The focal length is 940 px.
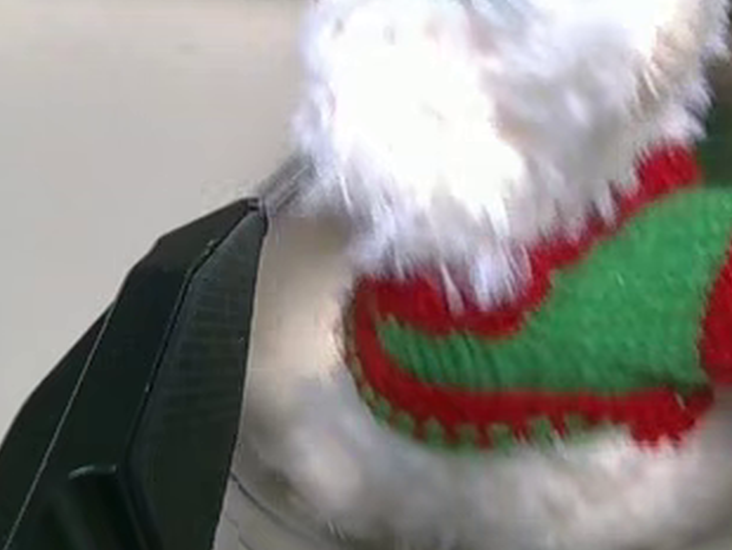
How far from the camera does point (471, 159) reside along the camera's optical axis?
12.7cm

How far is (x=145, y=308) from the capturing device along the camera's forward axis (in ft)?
0.284

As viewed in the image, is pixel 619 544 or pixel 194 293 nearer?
pixel 194 293

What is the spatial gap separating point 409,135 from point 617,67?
30 millimetres

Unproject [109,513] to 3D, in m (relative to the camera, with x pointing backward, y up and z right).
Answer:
(-0.075, -0.018, -0.019)

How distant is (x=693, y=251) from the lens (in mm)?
133

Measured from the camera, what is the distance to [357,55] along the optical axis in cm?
12.6

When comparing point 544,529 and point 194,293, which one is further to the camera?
point 544,529

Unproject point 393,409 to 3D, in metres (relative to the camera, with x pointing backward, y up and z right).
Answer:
(-0.155, -0.022, 0.005)

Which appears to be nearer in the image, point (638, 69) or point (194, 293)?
point (194, 293)

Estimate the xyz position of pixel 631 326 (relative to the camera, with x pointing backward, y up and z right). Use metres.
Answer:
(-0.134, -0.008, 0.039)

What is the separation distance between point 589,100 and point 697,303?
0.034 metres

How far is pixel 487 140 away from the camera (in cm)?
12.7

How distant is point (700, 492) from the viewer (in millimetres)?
135

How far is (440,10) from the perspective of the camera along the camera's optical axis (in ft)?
0.404

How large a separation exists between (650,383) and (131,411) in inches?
3.34

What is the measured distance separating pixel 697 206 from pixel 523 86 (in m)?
0.035

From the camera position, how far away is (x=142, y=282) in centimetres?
8.9

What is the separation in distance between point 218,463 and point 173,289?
18mm

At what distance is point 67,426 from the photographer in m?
0.076
